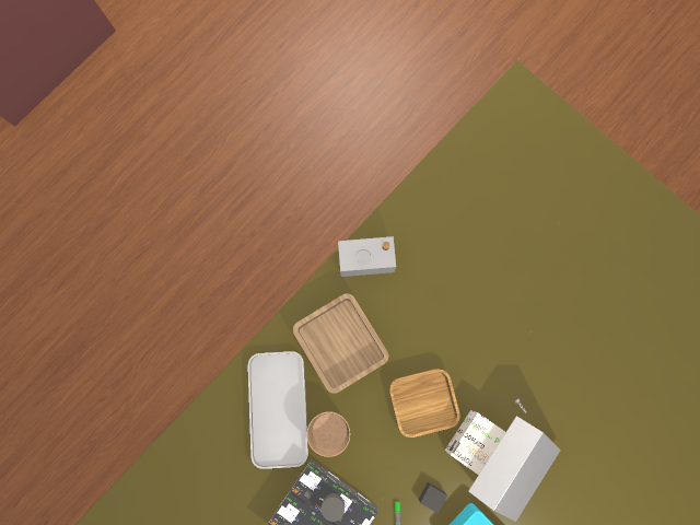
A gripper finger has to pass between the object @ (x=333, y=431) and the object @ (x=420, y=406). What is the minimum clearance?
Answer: 7.1 centimetres
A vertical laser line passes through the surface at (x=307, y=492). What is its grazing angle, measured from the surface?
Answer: 90°
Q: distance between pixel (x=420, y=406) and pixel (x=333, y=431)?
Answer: 13.9 centimetres
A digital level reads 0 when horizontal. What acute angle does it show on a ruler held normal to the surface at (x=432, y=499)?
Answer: 90°
